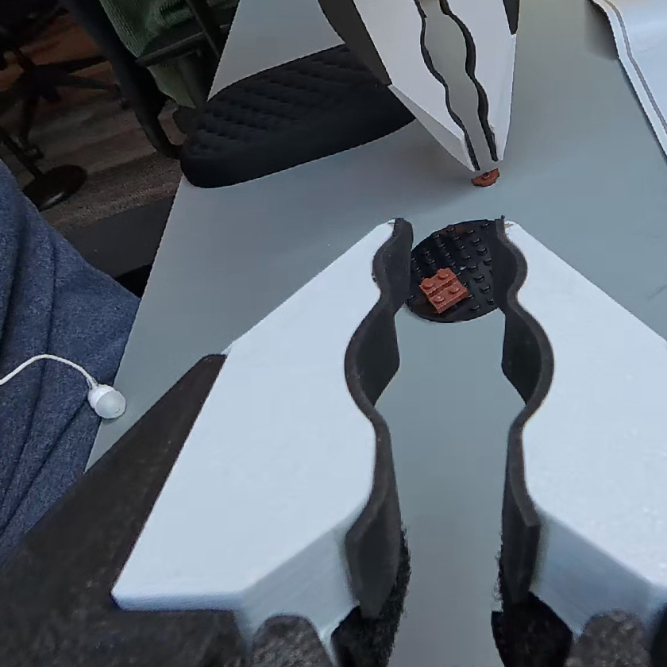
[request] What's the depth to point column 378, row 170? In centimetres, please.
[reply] Approx. 38.1 cm
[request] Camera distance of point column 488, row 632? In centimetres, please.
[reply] Approx. 19.4 cm
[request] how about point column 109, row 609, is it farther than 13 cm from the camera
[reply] No
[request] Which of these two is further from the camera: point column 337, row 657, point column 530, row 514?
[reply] Point column 337, row 657
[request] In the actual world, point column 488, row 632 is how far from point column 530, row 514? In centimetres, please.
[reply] Approx. 14.4 cm
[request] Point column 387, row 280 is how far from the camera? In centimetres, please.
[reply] Approx. 11.8 cm
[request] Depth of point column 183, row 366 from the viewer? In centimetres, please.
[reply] Approx. 33.6 cm
